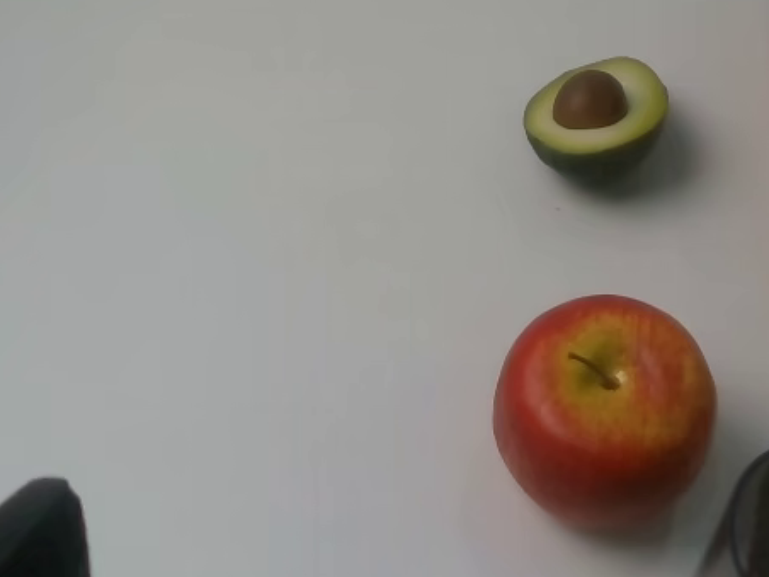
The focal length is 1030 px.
If the fingers spread to 120 mm, is the red apple too wide for them? True or false?

false

To reach the halved avocado in this image, which way should the red apple go vertically?

up

